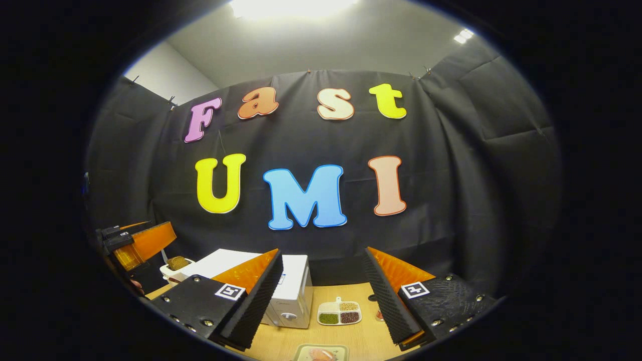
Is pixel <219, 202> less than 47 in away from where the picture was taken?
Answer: Yep.
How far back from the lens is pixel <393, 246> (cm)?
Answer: 63.7 cm.
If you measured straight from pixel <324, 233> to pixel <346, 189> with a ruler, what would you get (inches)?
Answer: 9.3 in.
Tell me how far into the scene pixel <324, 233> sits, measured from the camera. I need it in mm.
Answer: 654 mm.
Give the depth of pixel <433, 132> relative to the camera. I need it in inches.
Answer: 26.8 in.
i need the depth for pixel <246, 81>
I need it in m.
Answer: 0.742 m.
